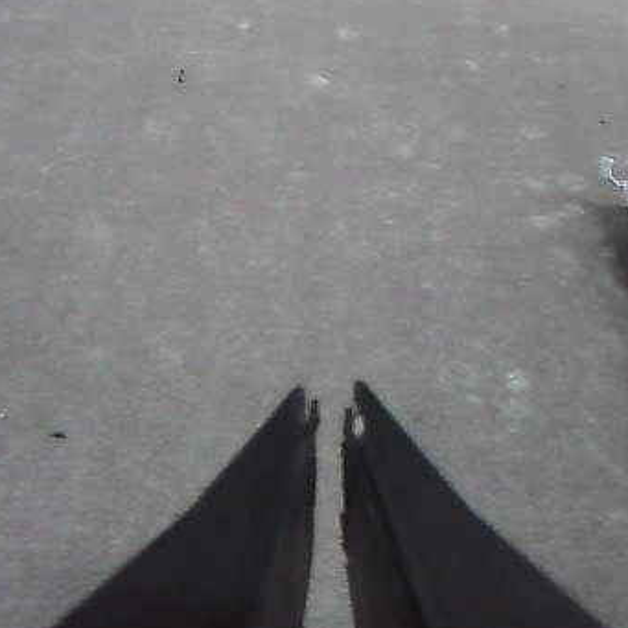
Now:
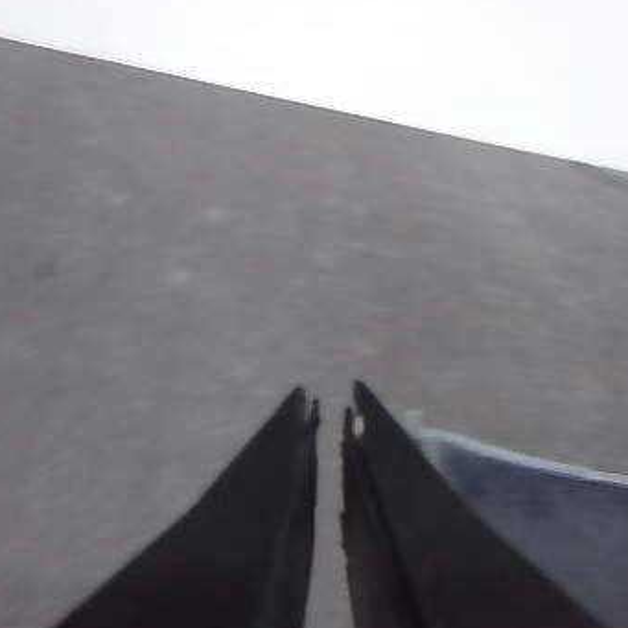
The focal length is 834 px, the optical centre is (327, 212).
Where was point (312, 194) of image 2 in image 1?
[448, 17]
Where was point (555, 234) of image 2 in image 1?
out of view
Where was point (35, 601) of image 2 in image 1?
[208, 328]
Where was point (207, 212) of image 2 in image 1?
[338, 32]
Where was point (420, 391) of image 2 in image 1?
[604, 166]
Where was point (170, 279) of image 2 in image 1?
[309, 82]
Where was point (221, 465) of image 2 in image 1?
[391, 224]
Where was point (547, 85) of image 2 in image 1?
out of view
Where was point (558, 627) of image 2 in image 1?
on the gripper
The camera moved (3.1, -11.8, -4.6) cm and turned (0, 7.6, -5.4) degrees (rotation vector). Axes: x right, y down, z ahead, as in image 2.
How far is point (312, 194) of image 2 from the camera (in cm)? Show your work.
Match in image 1: (448, 17)
Lens distortion: small
Without the rotation = (448, 17) rotated by (0, -7.6, 5.4) degrees = (354, 26)
Parallax in y = 26 - 194 = -168 px
Pixels from centre = 26 - 212 = -186 px
Depth = (focal length * move down - pixels from centre * move ahead) / parallax = (834 * (-11.8) - (-186) * (-4.6)) / (-168) = (-9841.2 - 855.6) / (-168) = -10696.8 / (-168) = 63.7 cm
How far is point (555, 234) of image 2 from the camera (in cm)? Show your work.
Match in image 1: out of view, so can't triangulate
Estimated depth ≈ 69.2 cm
